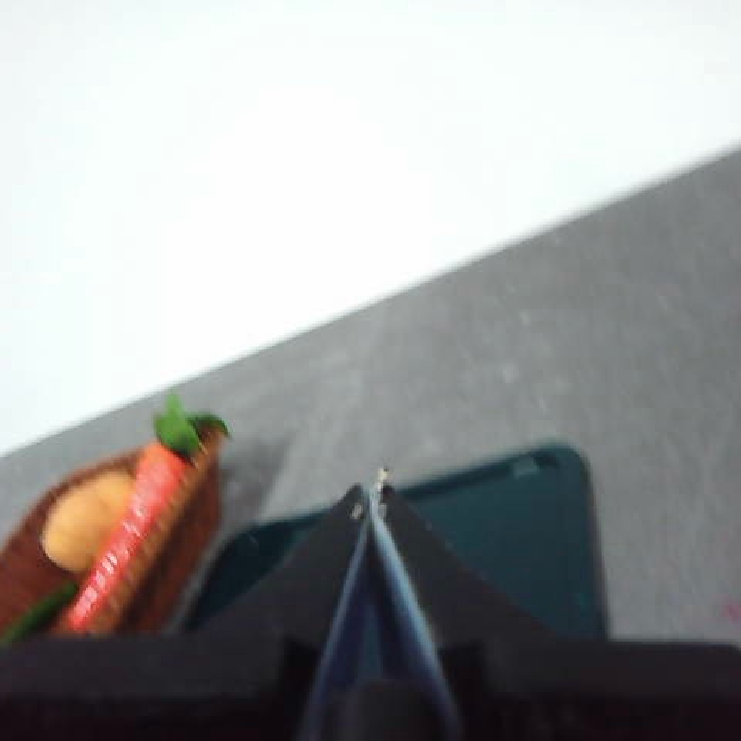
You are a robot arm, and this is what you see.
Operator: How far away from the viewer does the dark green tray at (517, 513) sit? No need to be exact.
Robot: 16 in
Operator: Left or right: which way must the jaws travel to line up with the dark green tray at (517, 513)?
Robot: right
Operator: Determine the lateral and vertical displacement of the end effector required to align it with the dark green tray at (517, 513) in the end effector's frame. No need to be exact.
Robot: right 3 in, down 6 in
